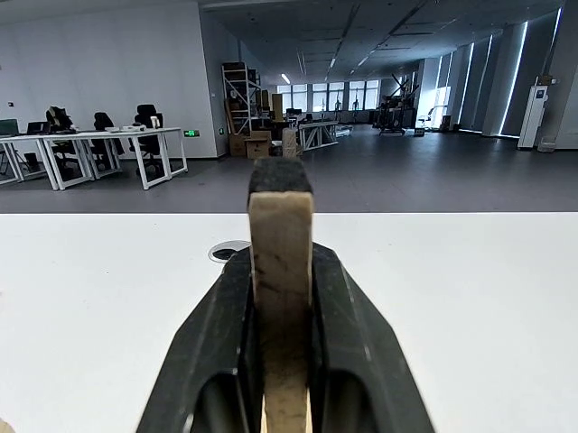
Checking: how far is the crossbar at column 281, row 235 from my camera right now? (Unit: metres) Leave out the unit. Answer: 0.058
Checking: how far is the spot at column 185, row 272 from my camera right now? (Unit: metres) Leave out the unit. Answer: 0.260
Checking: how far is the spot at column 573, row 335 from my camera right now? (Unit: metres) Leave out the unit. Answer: 0.184
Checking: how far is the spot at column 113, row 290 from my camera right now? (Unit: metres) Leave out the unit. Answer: 0.239
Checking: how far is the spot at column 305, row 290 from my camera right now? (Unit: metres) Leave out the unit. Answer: 0.062
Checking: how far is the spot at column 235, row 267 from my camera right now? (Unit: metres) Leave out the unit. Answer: 0.073
